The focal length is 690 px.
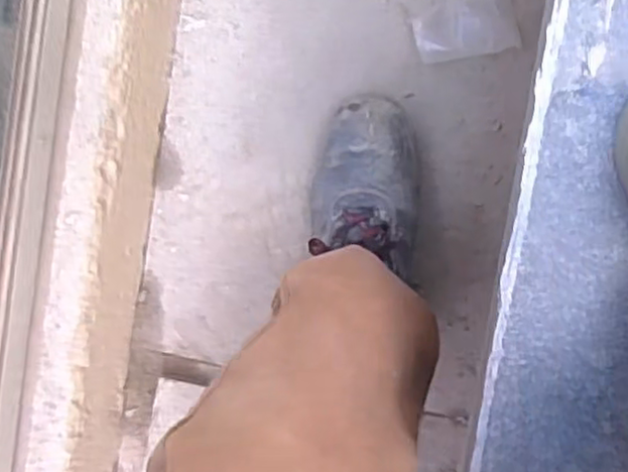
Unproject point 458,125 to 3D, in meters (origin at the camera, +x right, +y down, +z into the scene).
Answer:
(0.154, -0.117, 0.707)

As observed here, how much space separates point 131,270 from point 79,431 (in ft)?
0.566

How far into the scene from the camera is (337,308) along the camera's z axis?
41.8 cm

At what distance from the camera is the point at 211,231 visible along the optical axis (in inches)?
30.89

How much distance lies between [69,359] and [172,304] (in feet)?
0.399

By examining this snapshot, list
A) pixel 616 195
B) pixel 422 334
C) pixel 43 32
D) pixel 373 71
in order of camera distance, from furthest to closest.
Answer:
pixel 373 71 > pixel 43 32 > pixel 422 334 > pixel 616 195

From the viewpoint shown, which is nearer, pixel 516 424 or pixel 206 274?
pixel 516 424

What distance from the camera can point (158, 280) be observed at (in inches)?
31.56

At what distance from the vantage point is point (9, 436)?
72.6 centimetres

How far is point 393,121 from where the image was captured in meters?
0.665

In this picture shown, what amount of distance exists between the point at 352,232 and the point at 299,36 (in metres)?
0.233

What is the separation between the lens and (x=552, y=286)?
0.338 m

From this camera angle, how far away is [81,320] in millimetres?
730

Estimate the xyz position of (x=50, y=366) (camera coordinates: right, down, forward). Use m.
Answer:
(-0.265, 0.133, 0.750)

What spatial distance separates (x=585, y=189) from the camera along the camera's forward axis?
1.075 feet

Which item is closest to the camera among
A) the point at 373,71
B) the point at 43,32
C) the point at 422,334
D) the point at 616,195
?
the point at 616,195

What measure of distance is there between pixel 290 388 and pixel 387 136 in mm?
380

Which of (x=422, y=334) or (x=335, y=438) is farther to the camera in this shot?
(x=422, y=334)

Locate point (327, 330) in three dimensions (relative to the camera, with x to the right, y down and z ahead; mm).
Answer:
(9, 52, 386)

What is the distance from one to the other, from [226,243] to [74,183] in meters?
0.167

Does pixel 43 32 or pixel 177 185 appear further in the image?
pixel 177 185

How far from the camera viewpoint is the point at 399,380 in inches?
17.32

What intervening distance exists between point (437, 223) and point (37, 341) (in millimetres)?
425
